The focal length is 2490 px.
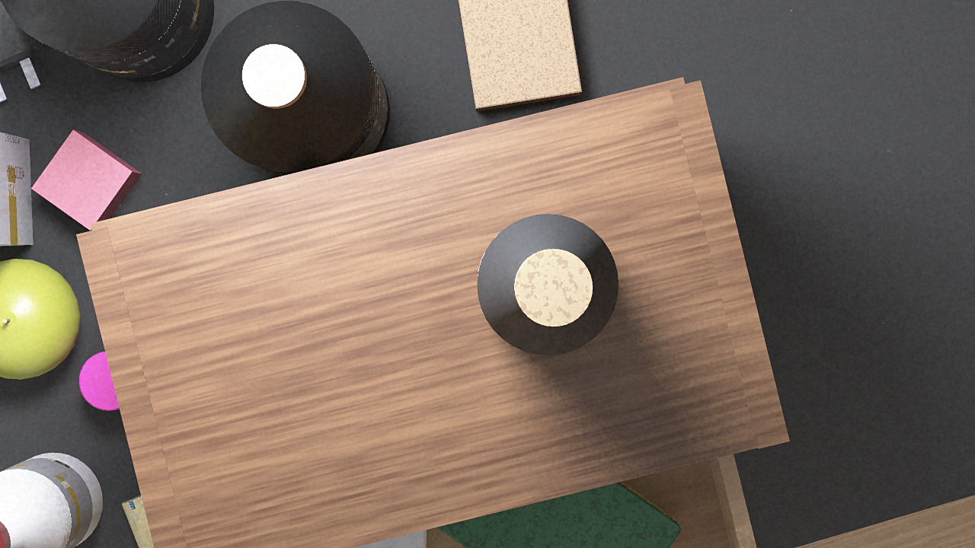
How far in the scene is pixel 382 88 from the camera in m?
1.411

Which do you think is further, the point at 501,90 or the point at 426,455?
the point at 501,90

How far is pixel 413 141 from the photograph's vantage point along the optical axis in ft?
4.951

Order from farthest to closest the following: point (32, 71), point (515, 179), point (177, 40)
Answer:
1. point (32, 71)
2. point (177, 40)
3. point (515, 179)

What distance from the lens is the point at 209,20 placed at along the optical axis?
148.9cm

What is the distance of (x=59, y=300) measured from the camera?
1458 mm

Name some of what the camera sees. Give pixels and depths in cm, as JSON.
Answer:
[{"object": "bottle", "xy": [548, 284], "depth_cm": 96.1}]

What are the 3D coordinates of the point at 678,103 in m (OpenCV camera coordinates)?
(0.091, -0.081, 1.191)

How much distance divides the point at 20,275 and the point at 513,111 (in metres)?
0.310

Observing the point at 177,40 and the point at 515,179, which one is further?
the point at 177,40

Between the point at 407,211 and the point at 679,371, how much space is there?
15.1cm

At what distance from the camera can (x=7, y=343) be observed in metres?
1.446

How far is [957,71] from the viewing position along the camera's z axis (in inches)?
59.40

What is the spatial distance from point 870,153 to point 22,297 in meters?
0.514

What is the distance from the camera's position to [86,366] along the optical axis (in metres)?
1.472

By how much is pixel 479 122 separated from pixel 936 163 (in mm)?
278

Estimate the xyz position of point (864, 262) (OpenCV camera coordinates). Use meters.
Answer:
(0.229, -0.007, 1.510)

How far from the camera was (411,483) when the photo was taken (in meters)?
1.193
